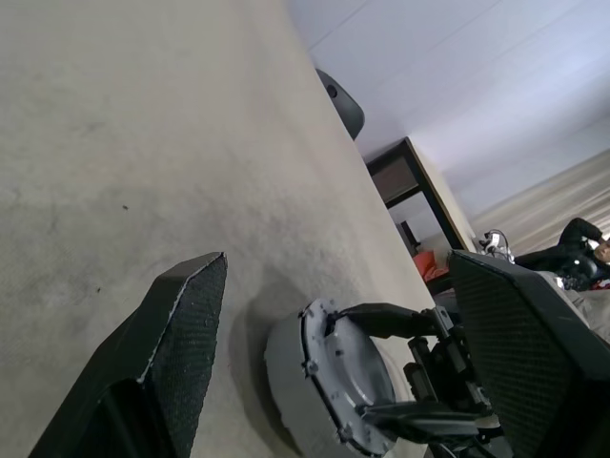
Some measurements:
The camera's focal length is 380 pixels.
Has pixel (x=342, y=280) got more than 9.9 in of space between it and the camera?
yes

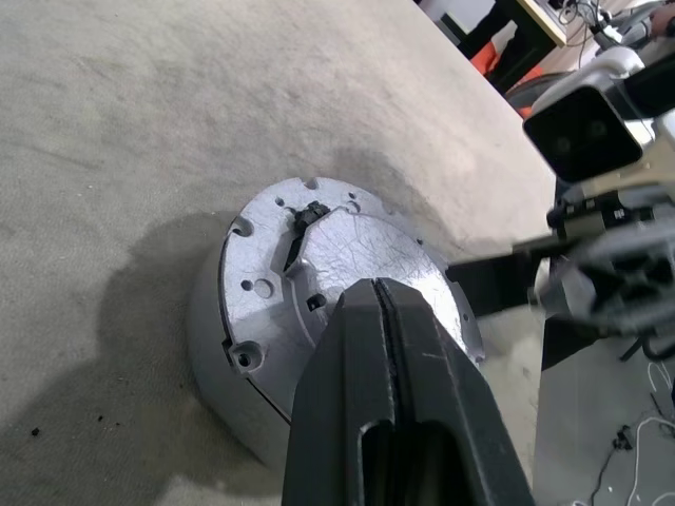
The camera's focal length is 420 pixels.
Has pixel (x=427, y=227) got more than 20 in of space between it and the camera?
no

